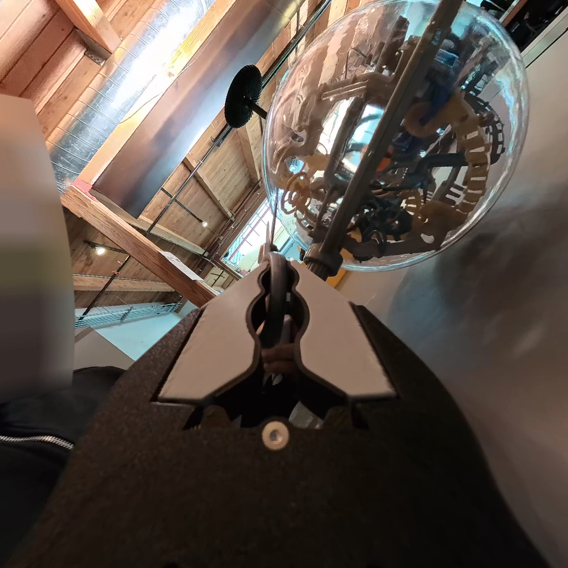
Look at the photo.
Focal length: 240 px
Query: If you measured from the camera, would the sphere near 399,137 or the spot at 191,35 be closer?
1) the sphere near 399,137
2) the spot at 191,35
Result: 1
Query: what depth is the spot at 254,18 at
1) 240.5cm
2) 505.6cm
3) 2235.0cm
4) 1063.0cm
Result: 1
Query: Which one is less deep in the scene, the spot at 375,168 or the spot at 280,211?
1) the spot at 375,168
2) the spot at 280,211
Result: 1
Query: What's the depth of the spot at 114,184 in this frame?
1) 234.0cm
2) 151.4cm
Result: 1
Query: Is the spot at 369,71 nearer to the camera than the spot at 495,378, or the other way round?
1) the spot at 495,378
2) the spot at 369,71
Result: 1
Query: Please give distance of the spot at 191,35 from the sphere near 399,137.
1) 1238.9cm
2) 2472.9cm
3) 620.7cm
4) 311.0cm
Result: 4
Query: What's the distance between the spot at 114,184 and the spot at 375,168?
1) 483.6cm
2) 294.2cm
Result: 2
